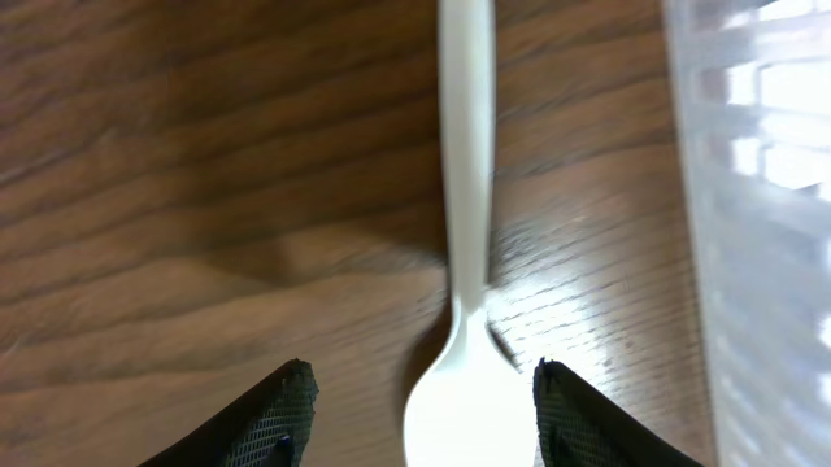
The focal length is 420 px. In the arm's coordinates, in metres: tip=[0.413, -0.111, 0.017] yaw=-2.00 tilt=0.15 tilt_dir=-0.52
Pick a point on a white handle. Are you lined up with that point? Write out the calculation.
White handle: pixel (465, 27)
Spot straight below the gripper: (414, 325)
Error right in the picture ≈ 0.011 m
Error up in the picture ≈ 0.077 m
Picture right, in the arm's axes = (cos(yaw), sin(yaw)) = (cos(-2.00), sin(-2.00)) = (-0.416, -0.909)
Picture up, in the arm's axes = (-sin(yaw), cos(yaw)) = (0.909, -0.416)
Move = error right × picture right + error up × picture up = 0.011 × (-0.416, -0.909) + 0.077 × (0.909, -0.416) = (0.065, -0.042) m
New position = tip + move = (0.413, -0.111) + (0.065, -0.042) = (0.478, -0.153) m
Distance to move = √(0.065² + (-0.042)²) = 0.077 m
Lined up (within 0.02 m)? 0.077 ≥ 0.02, so no
